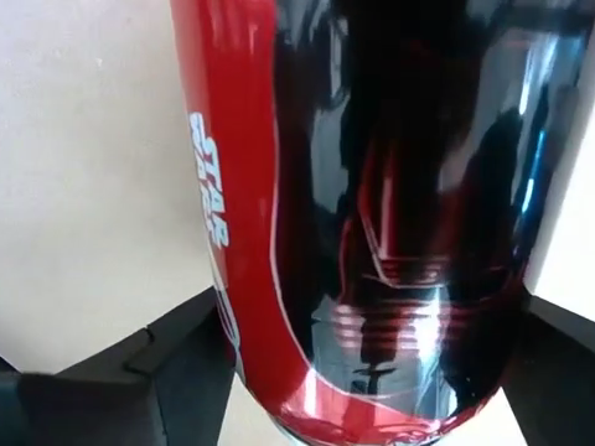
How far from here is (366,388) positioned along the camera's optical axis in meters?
0.072

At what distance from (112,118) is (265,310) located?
59 mm

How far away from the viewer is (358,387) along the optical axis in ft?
0.236

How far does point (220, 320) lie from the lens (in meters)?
0.085

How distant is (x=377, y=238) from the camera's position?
62mm

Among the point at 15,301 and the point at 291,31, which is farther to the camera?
the point at 15,301

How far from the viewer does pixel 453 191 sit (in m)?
0.059

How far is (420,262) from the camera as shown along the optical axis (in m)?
0.063

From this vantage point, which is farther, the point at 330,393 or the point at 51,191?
the point at 51,191

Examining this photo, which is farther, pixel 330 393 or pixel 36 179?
pixel 36 179

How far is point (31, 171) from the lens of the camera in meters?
0.099

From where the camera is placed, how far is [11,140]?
0.306 feet

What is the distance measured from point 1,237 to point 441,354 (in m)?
0.112

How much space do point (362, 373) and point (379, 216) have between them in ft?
0.098

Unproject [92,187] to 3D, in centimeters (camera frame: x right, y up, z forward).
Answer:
(-5.1, 0.9, 10.4)

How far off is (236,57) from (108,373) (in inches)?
1.95

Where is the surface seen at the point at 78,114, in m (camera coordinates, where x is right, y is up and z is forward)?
(-0.049, 0.024, 0.093)

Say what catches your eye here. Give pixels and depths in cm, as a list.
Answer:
- red can [357,211]: 6.0 cm
